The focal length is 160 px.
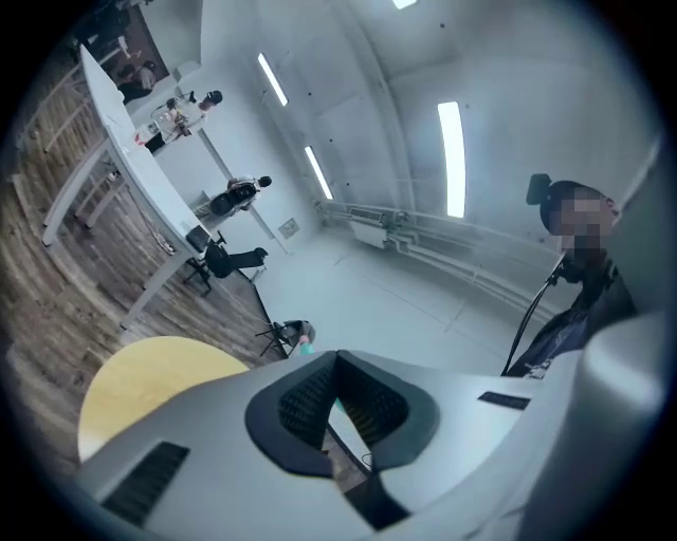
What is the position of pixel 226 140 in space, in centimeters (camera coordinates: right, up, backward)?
(-278.4, 321.4, -287.0)

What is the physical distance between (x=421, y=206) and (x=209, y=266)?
3.78 meters

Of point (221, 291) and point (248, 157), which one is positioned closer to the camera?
point (221, 291)

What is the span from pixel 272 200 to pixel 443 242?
4551 millimetres

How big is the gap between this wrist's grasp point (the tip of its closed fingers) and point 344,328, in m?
2.91

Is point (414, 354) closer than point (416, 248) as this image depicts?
Yes

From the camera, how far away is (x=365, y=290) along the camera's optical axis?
3223 millimetres

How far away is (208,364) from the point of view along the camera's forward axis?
0.38 metres

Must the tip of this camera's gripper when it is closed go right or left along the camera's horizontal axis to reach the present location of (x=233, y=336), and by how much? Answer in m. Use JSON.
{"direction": "left", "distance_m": 1.453}

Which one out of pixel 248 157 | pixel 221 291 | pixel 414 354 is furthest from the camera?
pixel 248 157

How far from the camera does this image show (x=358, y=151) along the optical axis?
2.89m

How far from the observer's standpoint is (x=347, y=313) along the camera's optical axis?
3.01 m

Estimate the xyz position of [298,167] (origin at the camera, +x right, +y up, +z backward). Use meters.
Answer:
(-1.196, 3.062, -4.322)

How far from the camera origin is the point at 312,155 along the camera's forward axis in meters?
2.96

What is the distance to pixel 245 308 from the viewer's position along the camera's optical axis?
3062mm

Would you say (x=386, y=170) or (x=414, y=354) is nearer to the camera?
(x=414, y=354)

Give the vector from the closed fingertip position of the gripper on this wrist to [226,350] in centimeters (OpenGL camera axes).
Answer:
(-130.8, -91.1, -141.8)

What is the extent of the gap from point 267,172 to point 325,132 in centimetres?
193.6

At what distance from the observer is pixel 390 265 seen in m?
3.38

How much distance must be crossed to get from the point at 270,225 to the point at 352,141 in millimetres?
3247

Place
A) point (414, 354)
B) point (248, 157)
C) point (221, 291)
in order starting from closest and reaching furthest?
point (414, 354) → point (221, 291) → point (248, 157)

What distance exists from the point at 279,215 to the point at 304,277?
2.11 metres

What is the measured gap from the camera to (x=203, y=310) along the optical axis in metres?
1.67

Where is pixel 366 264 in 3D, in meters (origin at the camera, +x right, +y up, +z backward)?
(0.656, 0.078, -3.680)

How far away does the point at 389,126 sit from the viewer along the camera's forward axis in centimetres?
203.6

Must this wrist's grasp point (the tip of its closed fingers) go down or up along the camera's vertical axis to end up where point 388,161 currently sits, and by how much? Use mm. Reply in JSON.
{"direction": "up", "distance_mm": 1897}

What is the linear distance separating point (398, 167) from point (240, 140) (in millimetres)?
3913
